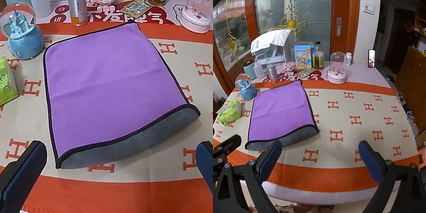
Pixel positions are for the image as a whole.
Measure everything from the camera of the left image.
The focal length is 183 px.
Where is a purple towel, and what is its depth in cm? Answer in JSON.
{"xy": [108, 86], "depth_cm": 39.8}
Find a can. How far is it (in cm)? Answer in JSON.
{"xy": [77, 7], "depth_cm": 47.7}
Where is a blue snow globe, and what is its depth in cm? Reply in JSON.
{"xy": [23, 33], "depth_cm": 39.5}
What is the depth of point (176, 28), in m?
0.540
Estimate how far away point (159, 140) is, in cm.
32.8
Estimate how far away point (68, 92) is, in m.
0.386
